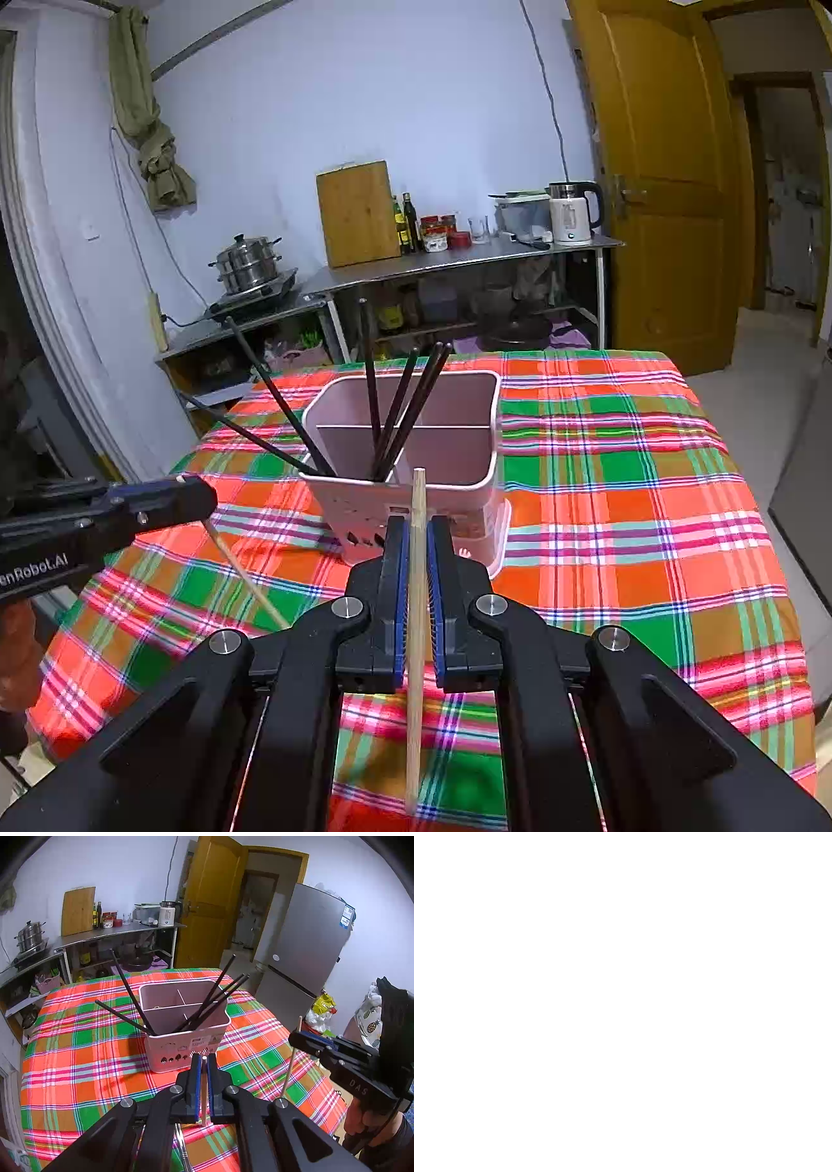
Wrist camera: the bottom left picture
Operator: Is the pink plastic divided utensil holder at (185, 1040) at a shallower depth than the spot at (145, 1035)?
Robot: Yep
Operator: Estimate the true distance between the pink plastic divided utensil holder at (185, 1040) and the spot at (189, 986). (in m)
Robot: 0.106 metres
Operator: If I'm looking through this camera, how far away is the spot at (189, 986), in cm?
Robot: 30.0 centimetres
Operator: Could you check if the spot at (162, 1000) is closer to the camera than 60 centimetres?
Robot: Yep
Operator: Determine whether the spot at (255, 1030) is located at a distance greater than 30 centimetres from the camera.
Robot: Yep
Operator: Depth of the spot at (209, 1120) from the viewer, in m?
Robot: 0.239 metres
